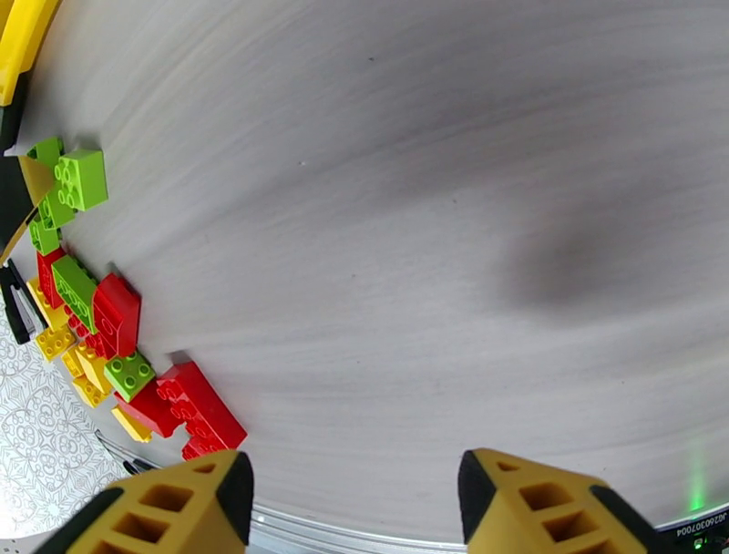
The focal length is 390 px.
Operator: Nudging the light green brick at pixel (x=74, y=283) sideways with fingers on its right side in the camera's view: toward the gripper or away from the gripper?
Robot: Away from the gripper.
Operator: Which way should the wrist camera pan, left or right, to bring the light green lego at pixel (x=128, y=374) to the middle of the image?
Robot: Left.
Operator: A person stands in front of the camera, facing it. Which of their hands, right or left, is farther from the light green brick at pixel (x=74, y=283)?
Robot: Left.
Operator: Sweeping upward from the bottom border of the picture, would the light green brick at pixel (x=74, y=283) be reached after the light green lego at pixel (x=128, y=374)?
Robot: Yes.
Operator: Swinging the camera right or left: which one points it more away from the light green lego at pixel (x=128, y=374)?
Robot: Right.
